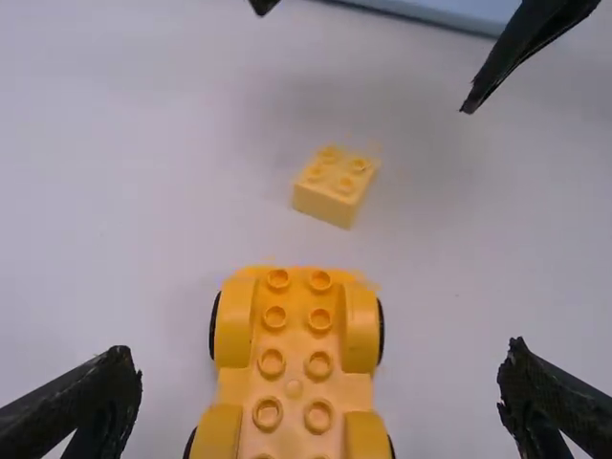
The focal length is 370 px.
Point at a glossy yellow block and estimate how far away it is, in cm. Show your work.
Location: (298, 344)
Endpoints: (216, 362), (377, 362)
Size in pixels = 377 - 216 = 161 px
Actual size ≈ 5.4 cm
Depth = focal length · actual size / size in pixels = 370 · 5.4 / 161 = 12.4 cm
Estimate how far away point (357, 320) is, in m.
0.13
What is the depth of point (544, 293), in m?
0.18
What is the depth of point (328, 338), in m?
0.13
